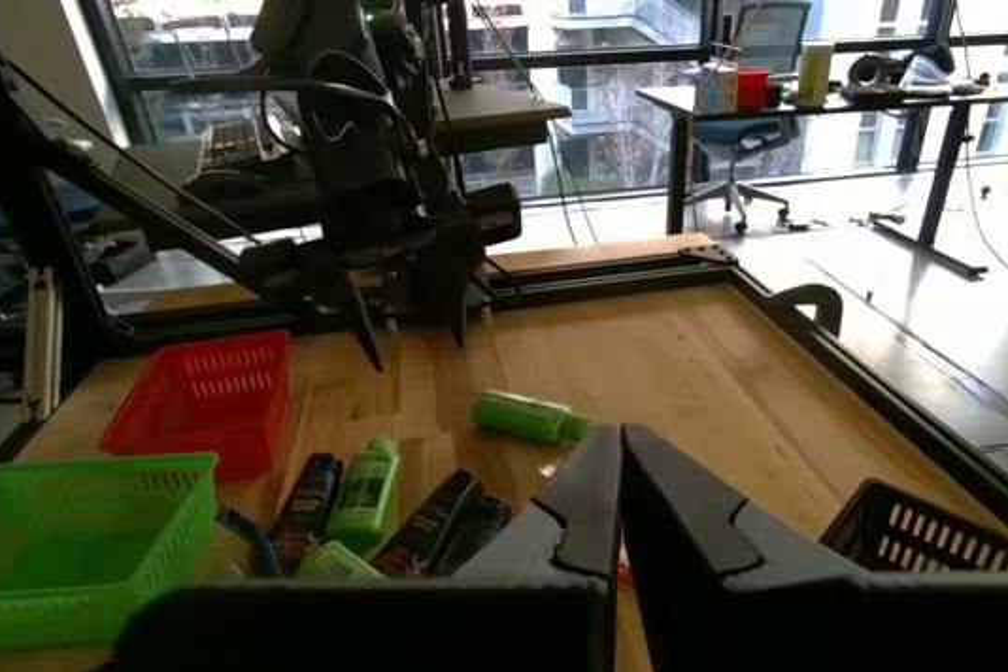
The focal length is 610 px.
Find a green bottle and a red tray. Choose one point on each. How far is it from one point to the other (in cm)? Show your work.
Green bottle: at (361, 520), depth ≈ 40.4 cm
Red tray: at (206, 403), depth ≈ 56.1 cm
Gap in the image plane ≈ 20.6 cm
Depth gap = 56.1 - 40.4 = 15.7 cm
Straight-line distance = √(gap in the image plane² + depth gap²) = √(20.6² + 15.7²) = 25.9 cm
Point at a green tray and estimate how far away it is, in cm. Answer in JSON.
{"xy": [80, 535], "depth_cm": 42.2}
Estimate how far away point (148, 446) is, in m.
0.437
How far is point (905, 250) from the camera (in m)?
3.122
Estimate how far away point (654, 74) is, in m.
3.498
